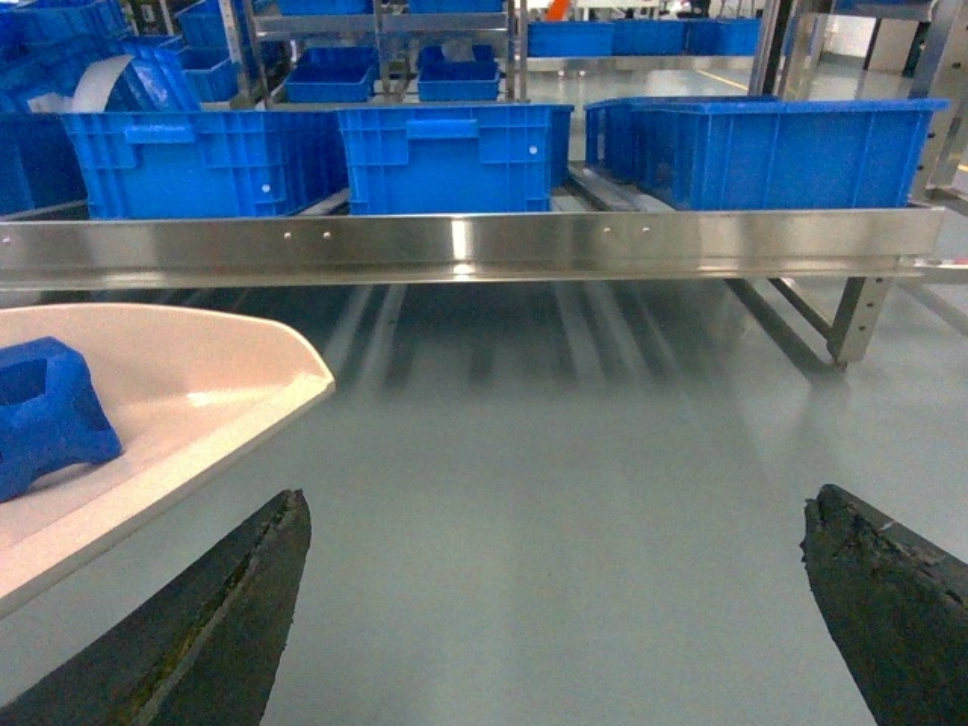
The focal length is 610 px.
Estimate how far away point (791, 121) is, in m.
0.850
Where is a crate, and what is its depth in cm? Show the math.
Position in the image: (421, 159)
Opposite edges: (349, 160), (552, 157)
Apparent span = √((552 − 349)² + (160 − 157)²) = 203 px
Real span ≈ 30.0 cm
Distance from the camera = focal length × real span ÷ apparent span = 610 × 30.0 ÷ 203 = 90.1 cm
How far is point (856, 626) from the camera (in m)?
0.084
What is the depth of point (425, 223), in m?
0.870
